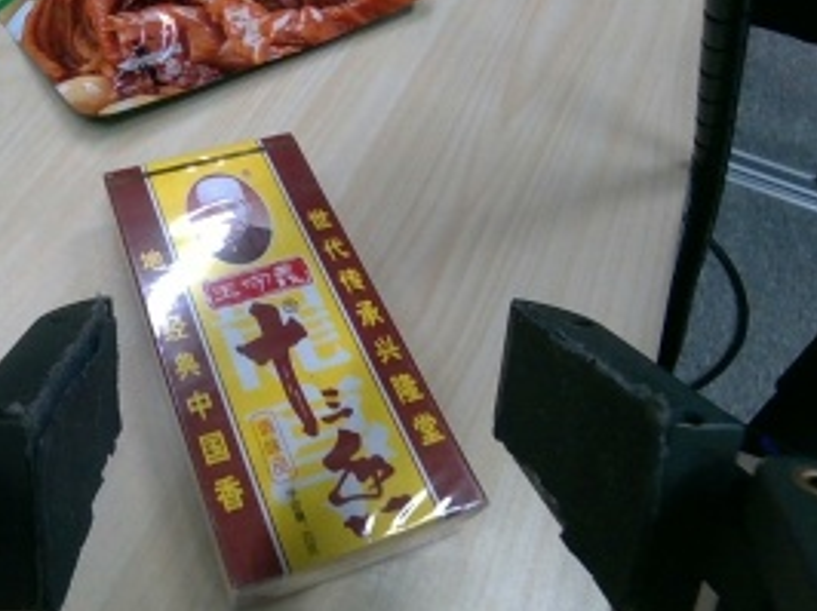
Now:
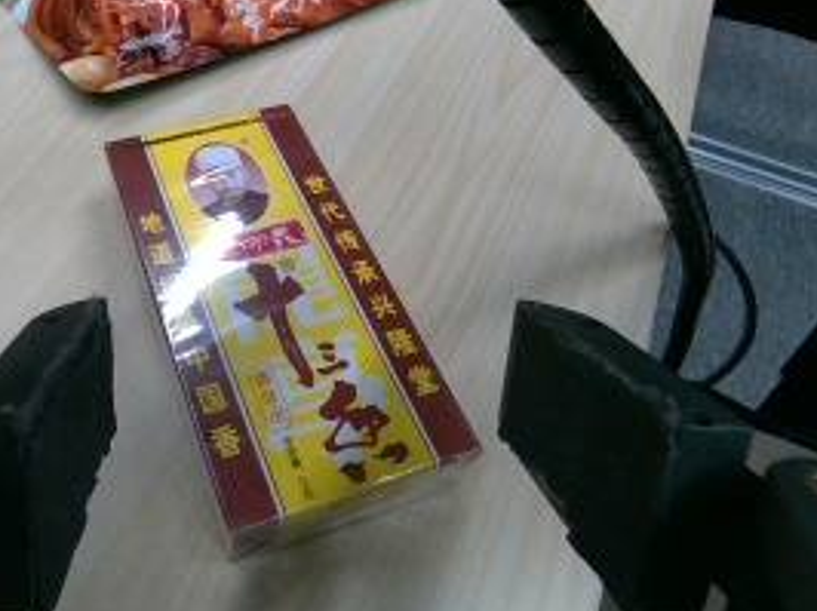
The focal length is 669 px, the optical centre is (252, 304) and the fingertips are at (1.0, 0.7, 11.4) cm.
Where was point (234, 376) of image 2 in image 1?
[237, 424]
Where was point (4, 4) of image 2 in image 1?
out of view
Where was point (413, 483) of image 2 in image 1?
[417, 535]
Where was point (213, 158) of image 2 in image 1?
[215, 190]
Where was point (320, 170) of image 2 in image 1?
[324, 204]
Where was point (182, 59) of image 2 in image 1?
[182, 80]
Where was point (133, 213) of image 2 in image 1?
[134, 249]
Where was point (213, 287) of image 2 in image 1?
[215, 329]
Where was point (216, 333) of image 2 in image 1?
[219, 378]
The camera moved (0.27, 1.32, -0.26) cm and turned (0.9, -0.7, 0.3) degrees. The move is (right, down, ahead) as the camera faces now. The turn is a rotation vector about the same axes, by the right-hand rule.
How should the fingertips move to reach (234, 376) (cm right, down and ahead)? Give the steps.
Same point in image 1: (237, 424)
Lens distortion: small
Without the rotation = (237, 424) rotated by (-0.9, 0.7, -0.3) degrees = (246, 435)
Shift in y = 435 - 376 = 59 px
Pixels from centre = 435 - 304 = 131 px
Depth = (focal length · move down - pixels from centre · move ahead) / shift = (669 · 1.32 - 131 · (-0.26)) / 59 = (883.08 - (-34.06)) / 59 = 917.14 / 59 = 15.5 cm
Right of the camera = (x - centre x) · depth / focal length = (234 - 252) · 15.5 / 669 = -0.4 cm
Down from the camera = (y - centre y) · depth / focal length = (376 - 304) · 15.5 / 669 = 1.7 cm
From the fingertips = (right, down, depth) - fingertips = (-0.4, 1.7, 15.5) - (1.0, 0.7, 11.4) = (-1.4, 1.0, 4.1) cm
Between the fingers? no
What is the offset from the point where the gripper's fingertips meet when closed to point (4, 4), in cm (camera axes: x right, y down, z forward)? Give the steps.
Same point in image 1: out of view, so can't triangulate
Depth by eye ≈ 27.0 cm
Right of the camera = (x - centre x) · depth / focal length = (4 - 252) · 27.0 / 669 = -10.0 cm
Down from the camera = (y - centre y) · depth / focal length = (4 - 304) · 27.0 / 669 = -12.1 cm
From the fingertips = (right, down, depth) - fingertips = (-10.0, -12.1, 27.0) - (1.0, 0.7, 11.4) = (-11.0, -12.8, 15.6) cm
Between the fingers? no
